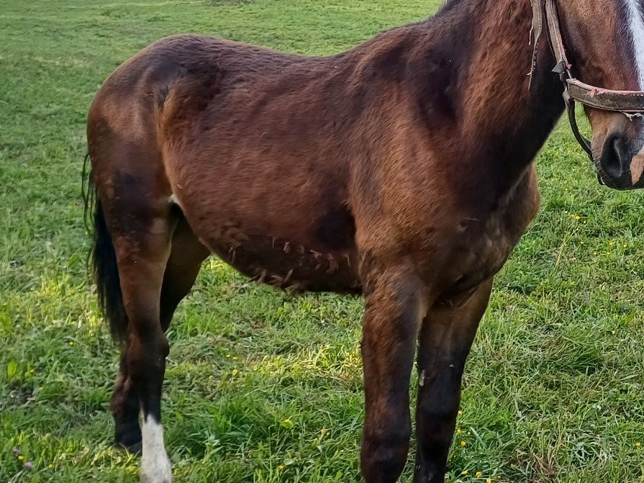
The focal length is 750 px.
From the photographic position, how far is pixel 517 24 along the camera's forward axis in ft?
7.95

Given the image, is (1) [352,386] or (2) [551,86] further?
(1) [352,386]

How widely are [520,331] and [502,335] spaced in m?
0.15

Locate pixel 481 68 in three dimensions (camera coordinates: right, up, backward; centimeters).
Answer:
(54, 59, -253)

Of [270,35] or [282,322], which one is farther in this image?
[270,35]

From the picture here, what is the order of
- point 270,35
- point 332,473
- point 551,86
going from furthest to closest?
point 270,35, point 332,473, point 551,86

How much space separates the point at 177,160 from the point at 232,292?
2.47 meters

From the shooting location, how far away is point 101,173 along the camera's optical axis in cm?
390

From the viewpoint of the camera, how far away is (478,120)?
2498 millimetres

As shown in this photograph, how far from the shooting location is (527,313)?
515 centimetres

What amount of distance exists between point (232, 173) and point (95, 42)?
19.7 meters

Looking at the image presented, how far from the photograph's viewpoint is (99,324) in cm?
519

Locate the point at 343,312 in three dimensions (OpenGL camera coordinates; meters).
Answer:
(0.17, -0.51, -5.47)

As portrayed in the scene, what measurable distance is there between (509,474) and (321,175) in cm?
172

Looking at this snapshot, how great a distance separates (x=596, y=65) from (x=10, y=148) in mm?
9870

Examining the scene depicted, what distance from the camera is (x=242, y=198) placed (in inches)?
127

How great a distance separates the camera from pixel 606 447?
11.5 feet

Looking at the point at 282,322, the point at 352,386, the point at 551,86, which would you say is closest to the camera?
the point at 551,86

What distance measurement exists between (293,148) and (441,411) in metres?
1.21

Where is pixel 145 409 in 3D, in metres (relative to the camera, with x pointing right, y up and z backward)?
(-0.78, -0.77, -3.61)

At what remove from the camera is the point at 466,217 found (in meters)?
2.52

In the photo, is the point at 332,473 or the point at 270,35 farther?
the point at 270,35

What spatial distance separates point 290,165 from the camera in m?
3.09
